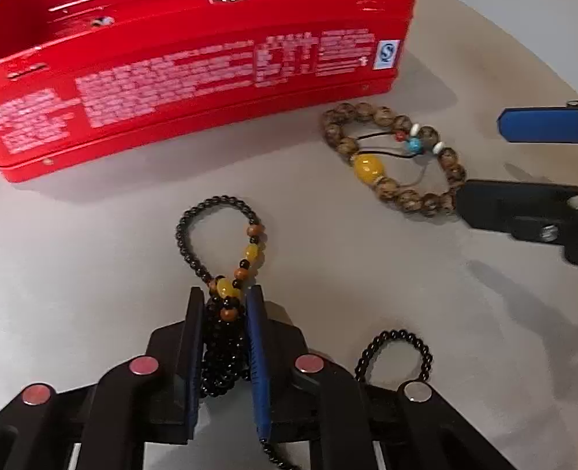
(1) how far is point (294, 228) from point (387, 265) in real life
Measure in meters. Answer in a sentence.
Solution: Point (387, 265) and point (294, 228) sit about 0.042m from each other.
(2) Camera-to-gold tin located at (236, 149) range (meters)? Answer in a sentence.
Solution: I can't tell, because I don't see any gold tin.
